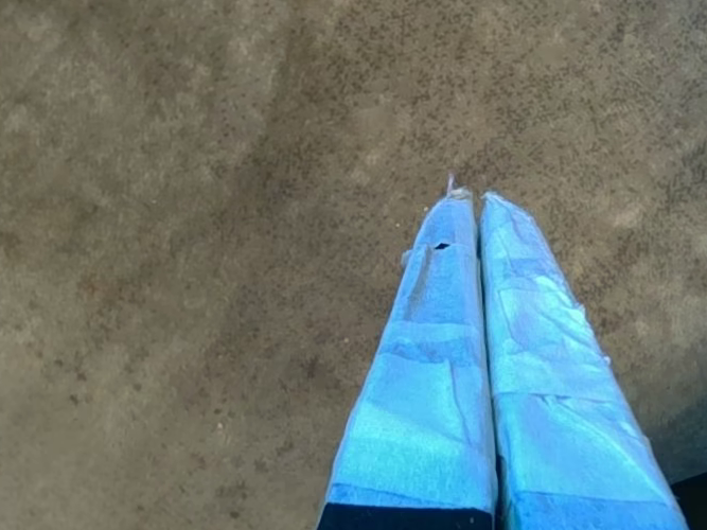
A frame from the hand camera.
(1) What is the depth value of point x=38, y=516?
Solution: From the lens, point x=38, y=516 is about 0.586 m away.
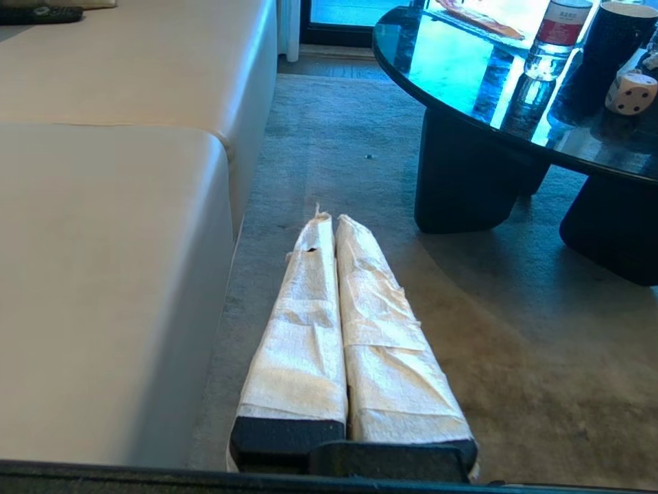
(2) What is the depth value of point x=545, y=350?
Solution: From the lens, point x=545, y=350 is about 0.923 m away.
